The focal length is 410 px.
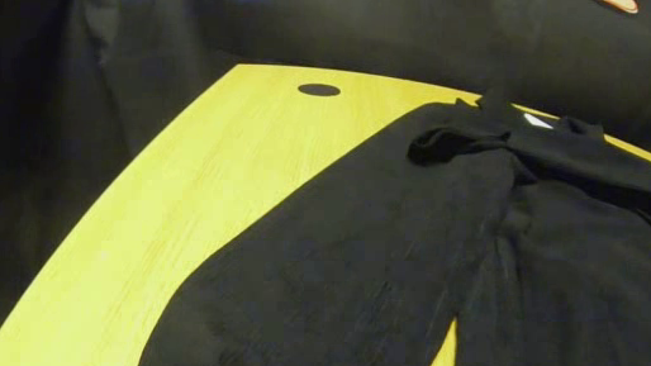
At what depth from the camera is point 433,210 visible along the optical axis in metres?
0.266

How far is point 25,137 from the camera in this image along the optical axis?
0.482 metres

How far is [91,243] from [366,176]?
0.652ft

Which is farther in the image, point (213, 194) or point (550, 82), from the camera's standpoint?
point (550, 82)

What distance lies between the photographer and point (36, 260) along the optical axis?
0.501 meters

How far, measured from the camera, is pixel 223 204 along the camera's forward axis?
26.7cm

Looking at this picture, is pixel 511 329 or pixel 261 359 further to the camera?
pixel 511 329

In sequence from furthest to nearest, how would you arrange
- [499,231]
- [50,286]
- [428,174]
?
[428,174], [499,231], [50,286]

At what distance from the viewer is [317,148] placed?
1.158 feet

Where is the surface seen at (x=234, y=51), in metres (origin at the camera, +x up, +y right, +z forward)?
(0.292, -0.155, 0.714)

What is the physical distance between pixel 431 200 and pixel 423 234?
42 mm

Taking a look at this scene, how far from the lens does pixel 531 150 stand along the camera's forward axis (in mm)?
330

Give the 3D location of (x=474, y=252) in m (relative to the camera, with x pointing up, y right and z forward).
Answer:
(-0.043, 0.093, 0.234)

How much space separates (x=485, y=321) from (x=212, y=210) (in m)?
0.186

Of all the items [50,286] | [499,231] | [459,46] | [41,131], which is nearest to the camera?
[50,286]

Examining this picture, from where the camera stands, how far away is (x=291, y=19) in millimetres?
665

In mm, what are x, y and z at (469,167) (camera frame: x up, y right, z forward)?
(20, 116, 313)

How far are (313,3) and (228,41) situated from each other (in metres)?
0.176

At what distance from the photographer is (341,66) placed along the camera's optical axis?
0.704 m

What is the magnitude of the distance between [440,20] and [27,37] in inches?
25.76

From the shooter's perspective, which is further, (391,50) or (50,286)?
(391,50)

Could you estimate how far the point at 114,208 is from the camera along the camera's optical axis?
0.259m

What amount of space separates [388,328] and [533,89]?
2.346ft
